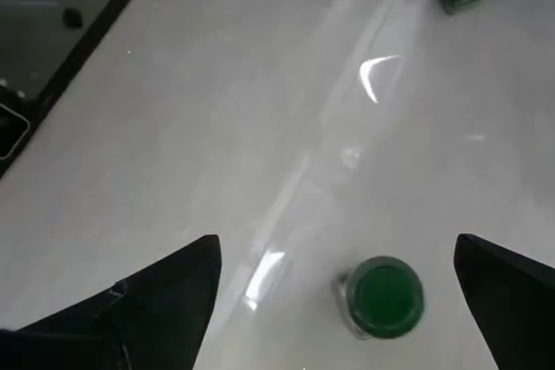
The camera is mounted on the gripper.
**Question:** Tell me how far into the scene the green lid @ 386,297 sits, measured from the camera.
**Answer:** About 19.6 cm.

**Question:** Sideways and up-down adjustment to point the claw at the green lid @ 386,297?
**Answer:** Right by 2.9 cm, down by 6.5 cm.

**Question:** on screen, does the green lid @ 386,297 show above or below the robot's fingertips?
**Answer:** Below.

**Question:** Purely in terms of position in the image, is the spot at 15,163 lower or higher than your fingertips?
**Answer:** Higher.

